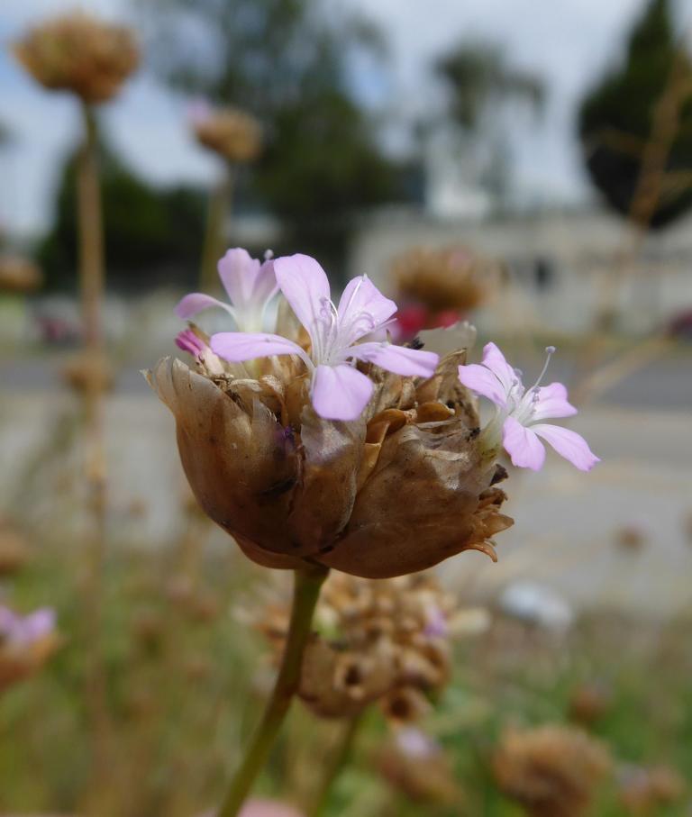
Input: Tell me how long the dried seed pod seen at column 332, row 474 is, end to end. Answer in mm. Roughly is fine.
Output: 19 mm
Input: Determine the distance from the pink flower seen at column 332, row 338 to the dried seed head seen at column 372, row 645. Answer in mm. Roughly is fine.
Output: 23 mm
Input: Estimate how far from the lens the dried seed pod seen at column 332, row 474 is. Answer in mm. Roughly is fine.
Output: 60 mm
